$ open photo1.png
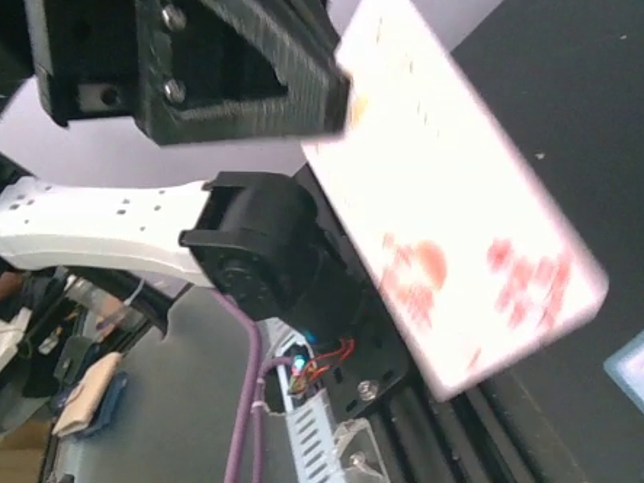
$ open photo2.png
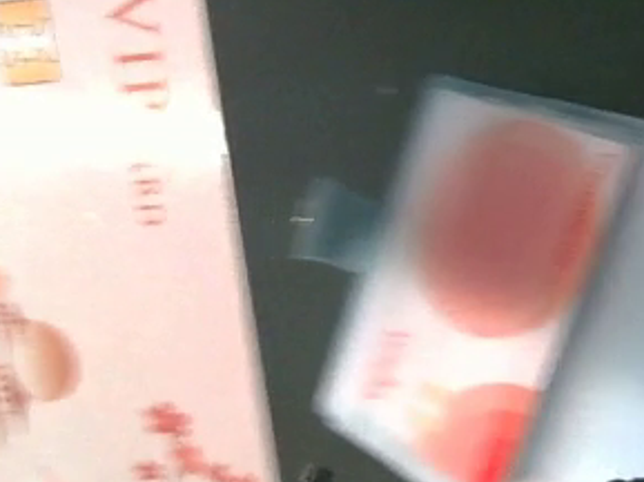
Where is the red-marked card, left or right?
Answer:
Right.
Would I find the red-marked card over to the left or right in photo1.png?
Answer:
Right.
